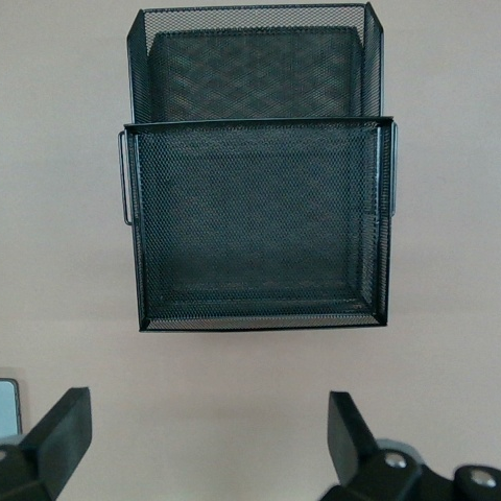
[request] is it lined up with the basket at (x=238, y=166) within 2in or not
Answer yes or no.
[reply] no
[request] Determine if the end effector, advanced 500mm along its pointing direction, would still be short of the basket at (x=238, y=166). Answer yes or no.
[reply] no
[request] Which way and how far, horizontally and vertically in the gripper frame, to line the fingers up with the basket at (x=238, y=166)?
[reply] right by 0.5in, then up by 5.0in
